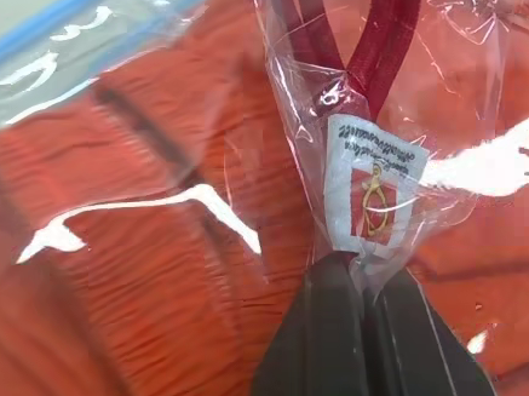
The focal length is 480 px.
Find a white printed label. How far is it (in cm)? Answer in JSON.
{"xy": [375, 168], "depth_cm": 8.9}
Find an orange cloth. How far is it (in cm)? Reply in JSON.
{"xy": [184, 310], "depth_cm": 9.7}
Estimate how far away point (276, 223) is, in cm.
10.4
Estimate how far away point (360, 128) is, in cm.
8.7
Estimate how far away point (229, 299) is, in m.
0.098
